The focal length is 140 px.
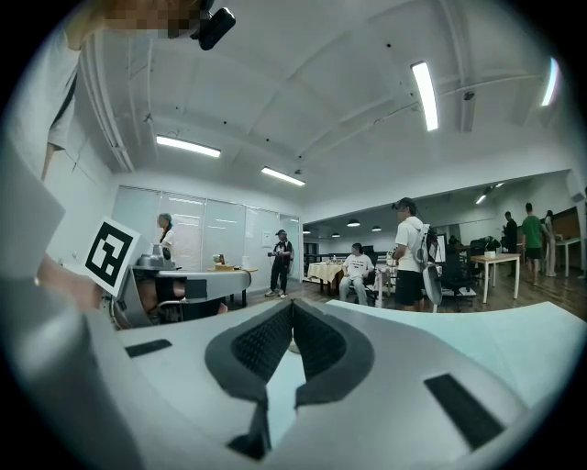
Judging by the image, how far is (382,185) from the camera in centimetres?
294.2

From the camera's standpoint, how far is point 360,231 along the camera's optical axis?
5998 mm

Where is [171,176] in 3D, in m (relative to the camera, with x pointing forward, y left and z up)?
(2.538, 2.895, 1.340)

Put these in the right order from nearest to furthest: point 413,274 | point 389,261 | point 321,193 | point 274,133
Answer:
point 413,274 → point 389,261 → point 274,133 → point 321,193

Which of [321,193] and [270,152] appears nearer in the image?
[270,152]

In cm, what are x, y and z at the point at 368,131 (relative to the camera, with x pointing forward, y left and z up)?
(243.8, -165.5, 223.6)

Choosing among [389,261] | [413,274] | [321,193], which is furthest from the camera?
[321,193]

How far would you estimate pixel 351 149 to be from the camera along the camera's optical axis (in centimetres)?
308.3

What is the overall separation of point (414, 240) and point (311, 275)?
7.516ft

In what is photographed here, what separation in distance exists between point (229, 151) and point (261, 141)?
86.9 cm

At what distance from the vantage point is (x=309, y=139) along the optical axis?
2922 mm

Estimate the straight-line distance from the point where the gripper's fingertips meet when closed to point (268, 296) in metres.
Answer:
3.358

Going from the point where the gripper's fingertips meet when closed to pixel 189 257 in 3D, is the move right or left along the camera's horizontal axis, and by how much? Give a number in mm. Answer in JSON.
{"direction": "left", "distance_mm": 2365}

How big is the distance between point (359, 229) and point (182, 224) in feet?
21.397

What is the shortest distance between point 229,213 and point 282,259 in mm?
1824

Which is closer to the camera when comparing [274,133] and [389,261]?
[389,261]

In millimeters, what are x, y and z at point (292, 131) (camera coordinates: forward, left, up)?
(2698, 28, 2264)

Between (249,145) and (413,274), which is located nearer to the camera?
(413,274)

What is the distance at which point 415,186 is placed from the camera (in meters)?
2.350

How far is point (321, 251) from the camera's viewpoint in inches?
236.66

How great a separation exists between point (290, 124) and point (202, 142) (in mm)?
2068

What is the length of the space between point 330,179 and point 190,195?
13.039 ft

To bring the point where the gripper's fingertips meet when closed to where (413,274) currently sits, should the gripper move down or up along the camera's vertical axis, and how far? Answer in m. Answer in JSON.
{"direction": "down", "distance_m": 0.428}

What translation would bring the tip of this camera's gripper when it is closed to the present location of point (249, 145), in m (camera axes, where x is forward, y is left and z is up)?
(2.631, 0.991, 2.019)

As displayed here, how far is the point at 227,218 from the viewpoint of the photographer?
3.364 meters

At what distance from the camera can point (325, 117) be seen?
2.279 m

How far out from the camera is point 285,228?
4.648 m
